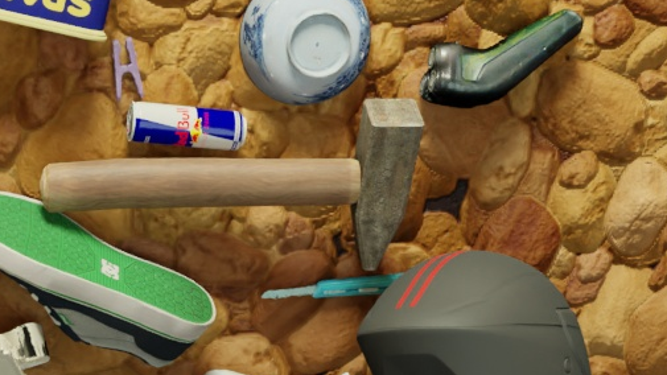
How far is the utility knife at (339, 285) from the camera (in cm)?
106.5
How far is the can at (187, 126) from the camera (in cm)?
98.3
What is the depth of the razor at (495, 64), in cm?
102.0
